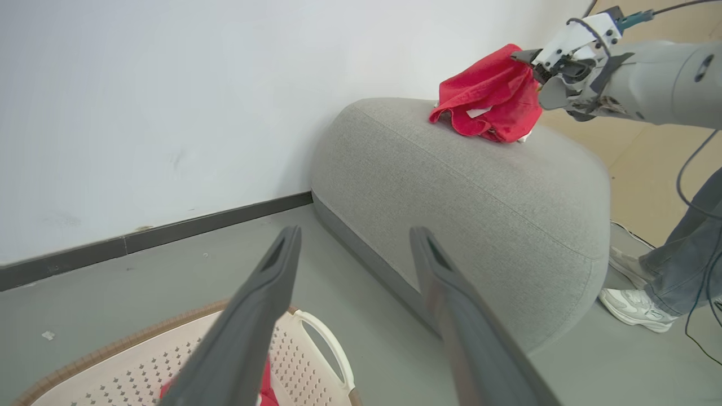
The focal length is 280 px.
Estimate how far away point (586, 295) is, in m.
0.360
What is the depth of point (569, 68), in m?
0.387
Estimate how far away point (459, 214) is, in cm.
41.5
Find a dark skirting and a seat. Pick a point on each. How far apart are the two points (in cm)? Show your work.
Dark skirting: at (170, 234), depth: about 52.0 cm
Seat: at (479, 192), depth: about 40.3 cm
Gap in the image plane: about 54.4 cm
Depth gap = 52.0 - 40.3 = 11.7 cm
Distance = sqrt(gap in the image plane^2 + depth gap^2) = sqrt(54.4^2 + 11.7^2) = 55.6 cm
